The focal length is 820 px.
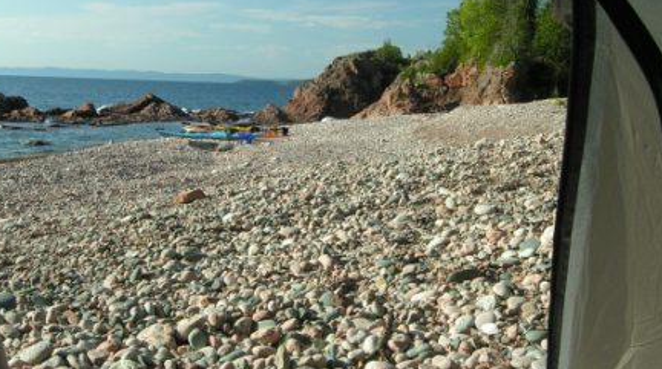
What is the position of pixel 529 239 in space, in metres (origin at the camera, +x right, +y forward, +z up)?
(1.54, 6.60, -0.42)

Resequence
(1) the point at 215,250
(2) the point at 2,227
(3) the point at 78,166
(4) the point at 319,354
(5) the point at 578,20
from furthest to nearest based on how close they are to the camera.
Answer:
1. (3) the point at 78,166
2. (2) the point at 2,227
3. (1) the point at 215,250
4. (4) the point at 319,354
5. (5) the point at 578,20

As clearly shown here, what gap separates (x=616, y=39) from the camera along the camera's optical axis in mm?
2714

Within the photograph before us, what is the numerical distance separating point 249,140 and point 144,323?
2256cm

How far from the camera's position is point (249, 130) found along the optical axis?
30797mm

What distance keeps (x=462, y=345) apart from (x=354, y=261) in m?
2.46

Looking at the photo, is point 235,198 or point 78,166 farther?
point 78,166

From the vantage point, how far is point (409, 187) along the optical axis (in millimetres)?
10444

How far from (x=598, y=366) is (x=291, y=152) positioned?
18.3m

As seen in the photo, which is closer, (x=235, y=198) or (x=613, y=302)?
(x=613, y=302)

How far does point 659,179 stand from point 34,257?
749 cm

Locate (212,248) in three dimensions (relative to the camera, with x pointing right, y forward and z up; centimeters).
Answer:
(-122, 838, -65)

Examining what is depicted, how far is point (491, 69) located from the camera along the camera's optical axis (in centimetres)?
3502

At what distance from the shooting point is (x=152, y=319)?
5926 millimetres

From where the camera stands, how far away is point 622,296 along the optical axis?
304cm

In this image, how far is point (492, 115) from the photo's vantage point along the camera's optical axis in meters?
22.1

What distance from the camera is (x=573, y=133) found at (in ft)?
9.97

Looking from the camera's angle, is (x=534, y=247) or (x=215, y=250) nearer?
(x=534, y=247)

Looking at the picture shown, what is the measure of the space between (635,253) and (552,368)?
0.68 m

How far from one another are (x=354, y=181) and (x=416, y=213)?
10.1 feet

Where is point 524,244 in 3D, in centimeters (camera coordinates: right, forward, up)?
(149, 655, -46)

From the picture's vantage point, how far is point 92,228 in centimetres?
1037

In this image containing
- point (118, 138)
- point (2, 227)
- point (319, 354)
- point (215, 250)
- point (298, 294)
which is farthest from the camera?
point (118, 138)
